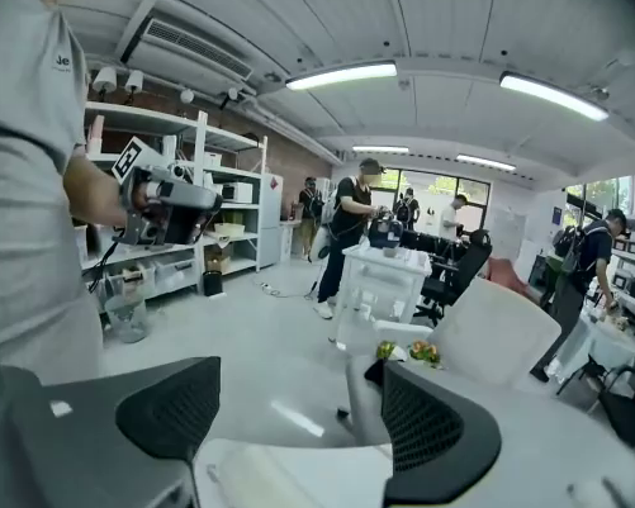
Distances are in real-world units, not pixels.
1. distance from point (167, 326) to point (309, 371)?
51.0 inches.
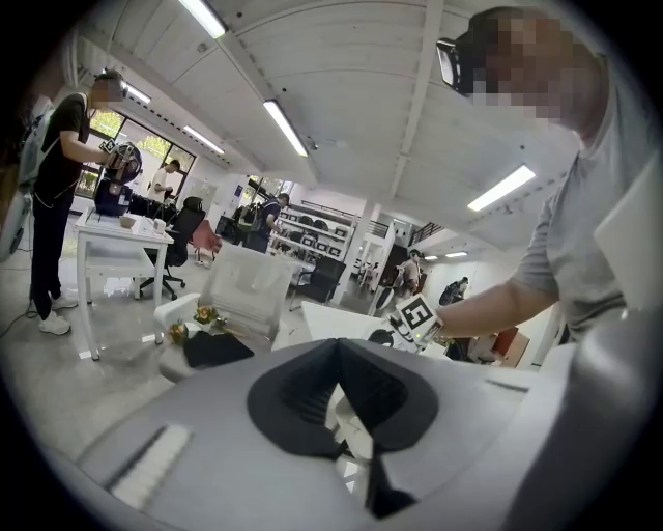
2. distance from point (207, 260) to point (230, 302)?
121.3 inches.
